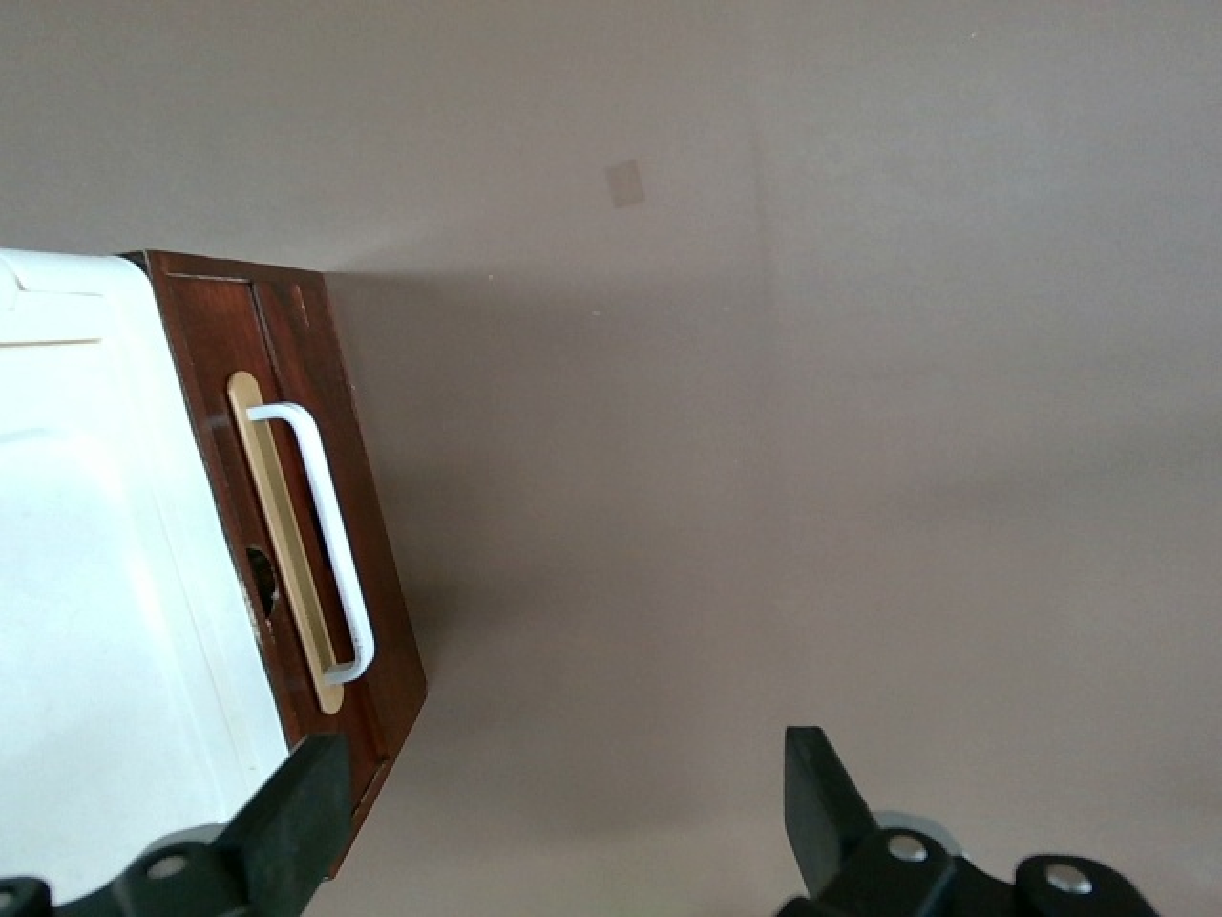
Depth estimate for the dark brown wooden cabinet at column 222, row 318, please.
about 40.7 cm
